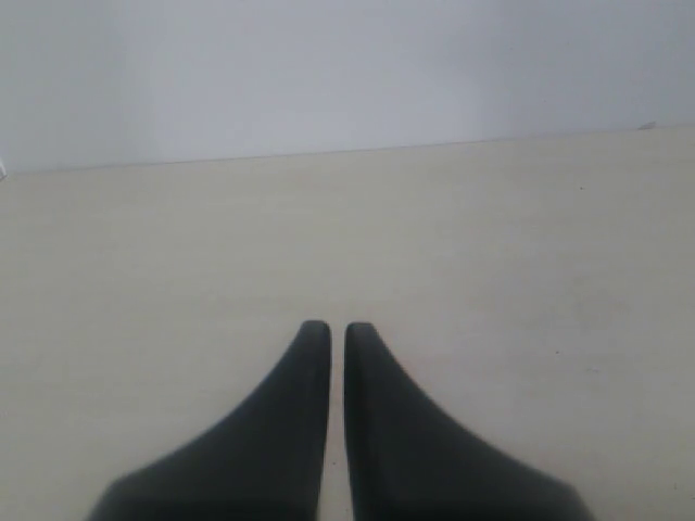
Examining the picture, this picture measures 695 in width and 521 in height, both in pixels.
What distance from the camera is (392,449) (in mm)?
67

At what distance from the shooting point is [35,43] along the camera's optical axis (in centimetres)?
56.2

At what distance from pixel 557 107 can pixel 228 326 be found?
462 mm

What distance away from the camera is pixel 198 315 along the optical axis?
423 millimetres

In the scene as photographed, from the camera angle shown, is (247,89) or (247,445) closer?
(247,445)

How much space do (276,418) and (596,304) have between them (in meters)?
0.381

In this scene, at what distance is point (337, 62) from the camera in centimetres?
58.4

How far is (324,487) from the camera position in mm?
299

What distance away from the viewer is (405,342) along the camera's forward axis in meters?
0.380

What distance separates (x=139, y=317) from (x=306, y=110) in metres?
0.307

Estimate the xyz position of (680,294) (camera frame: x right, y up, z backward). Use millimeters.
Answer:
(250, -44, -403)

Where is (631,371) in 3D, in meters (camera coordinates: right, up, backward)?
(0.182, -0.086, -0.344)

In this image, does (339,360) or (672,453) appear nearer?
(339,360)

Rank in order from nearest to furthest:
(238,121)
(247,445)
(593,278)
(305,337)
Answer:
(247,445) → (305,337) → (593,278) → (238,121)

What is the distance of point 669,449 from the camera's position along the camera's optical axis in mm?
296

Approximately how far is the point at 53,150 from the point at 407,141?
16.49 inches

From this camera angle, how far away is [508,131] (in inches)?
25.48

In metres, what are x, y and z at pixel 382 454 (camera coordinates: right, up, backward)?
(0.005, -0.027, -0.066)

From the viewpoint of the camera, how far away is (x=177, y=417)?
340 millimetres

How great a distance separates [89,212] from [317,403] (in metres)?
0.568

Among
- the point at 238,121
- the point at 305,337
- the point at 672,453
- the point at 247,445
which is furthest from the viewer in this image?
the point at 238,121

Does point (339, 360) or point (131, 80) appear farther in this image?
point (131, 80)

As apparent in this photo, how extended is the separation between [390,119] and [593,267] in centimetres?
29.1
